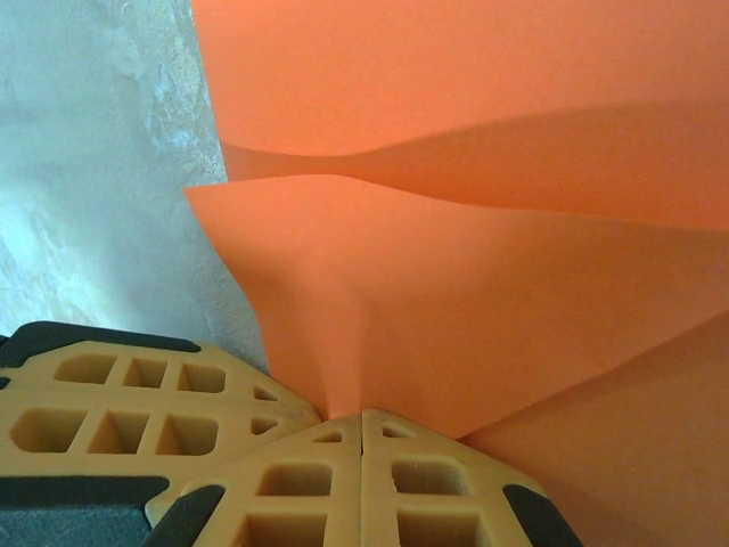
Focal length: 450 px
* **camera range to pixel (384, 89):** 2.5 in
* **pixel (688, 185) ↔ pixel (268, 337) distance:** 3.4 in
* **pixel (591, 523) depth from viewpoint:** 2.7 in
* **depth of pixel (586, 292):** 2.2 in
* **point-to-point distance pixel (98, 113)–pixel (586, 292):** 5.1 in
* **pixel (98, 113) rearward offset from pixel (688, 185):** 3.0 in
